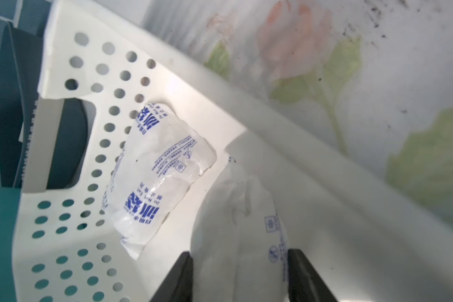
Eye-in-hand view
### On screen, relative to the white perforated basket seen at (x=394, y=264), is the white ice pack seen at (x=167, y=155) up or down? Answer in JSON.
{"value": "up"}

### The white perforated basket seen at (x=394, y=264) is where the white ice pack needs to go. Does it have to move closer to the camera or farther from the camera? Answer in JSON.
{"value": "closer"}

### In what sideways direction, relative to this photo, does the white ice pack have to be moved to line up with the gripper? Answer in JSON.
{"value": "right"}

### Which horizontal direction, as seen in the wrist camera image, should the white perforated basket seen at (x=394, y=264) be moved so it's aligned with the gripper? Answer in JSON.
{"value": "left"}

